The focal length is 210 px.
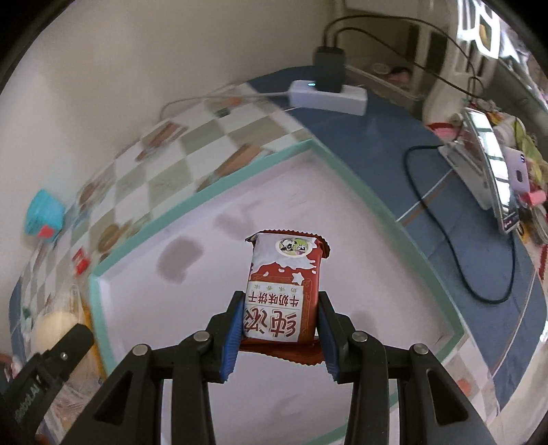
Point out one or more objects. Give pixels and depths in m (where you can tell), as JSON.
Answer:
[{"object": "bun", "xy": [54, 328]}, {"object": "red-and-white biscuit packet", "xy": [284, 291], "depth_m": 0.105}, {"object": "black charger", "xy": [329, 68], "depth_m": 0.202}]

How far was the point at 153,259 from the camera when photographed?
0.193 metres

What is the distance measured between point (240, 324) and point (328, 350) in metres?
0.044

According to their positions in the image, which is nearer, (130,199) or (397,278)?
(397,278)

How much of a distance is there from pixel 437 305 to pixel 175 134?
407 millimetres

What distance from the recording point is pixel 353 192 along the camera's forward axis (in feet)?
0.601

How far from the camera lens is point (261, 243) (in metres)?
0.121

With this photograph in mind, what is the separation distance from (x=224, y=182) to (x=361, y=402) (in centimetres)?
19.3

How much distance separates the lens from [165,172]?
9.76 inches

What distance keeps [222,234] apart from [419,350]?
0.589 feet

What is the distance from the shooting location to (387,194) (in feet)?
0.635

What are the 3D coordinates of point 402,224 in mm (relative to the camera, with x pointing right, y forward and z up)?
(121, 179, 17)

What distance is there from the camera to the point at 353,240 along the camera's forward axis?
17.6 centimetres

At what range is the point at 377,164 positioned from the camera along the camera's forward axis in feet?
0.692

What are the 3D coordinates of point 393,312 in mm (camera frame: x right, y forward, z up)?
(94, 147, -58)

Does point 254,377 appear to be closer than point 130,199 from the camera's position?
Yes

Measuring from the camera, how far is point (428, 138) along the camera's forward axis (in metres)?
0.225

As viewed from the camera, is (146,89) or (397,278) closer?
(397,278)
